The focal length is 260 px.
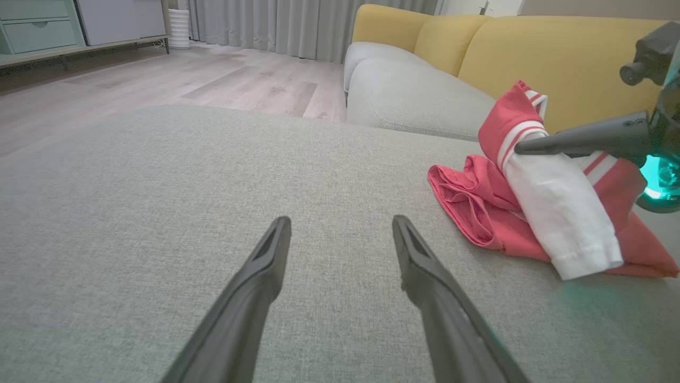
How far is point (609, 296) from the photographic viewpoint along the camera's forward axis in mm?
201

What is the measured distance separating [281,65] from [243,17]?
1.114m

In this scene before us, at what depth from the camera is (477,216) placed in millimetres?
224

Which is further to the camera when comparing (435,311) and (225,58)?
(225,58)

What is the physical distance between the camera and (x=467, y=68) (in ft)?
4.635

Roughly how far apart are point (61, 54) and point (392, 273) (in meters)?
2.273

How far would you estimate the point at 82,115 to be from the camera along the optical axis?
1.139 meters

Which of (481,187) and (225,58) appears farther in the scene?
(225,58)

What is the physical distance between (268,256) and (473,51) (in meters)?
1.705

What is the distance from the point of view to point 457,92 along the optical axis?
0.867 metres

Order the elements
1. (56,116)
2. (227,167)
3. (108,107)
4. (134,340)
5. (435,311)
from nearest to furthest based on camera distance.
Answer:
(435,311) → (134,340) → (227,167) → (56,116) → (108,107)

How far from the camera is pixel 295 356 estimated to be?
5.68 inches

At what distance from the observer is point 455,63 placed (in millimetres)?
1555

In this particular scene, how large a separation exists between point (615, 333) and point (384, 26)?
280.6 cm

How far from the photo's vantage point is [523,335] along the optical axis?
6.65 inches

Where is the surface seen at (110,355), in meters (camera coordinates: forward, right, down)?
(0.130, -0.121, 0.080)

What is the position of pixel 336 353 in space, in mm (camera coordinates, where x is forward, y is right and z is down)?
(148, -2, 86)
